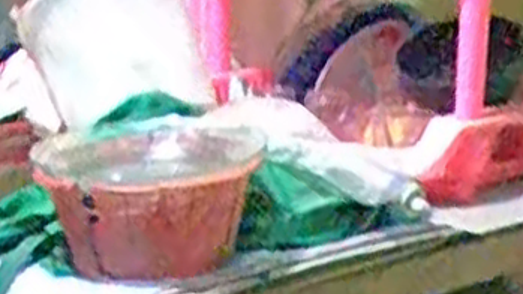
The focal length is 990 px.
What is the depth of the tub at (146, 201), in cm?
91.2
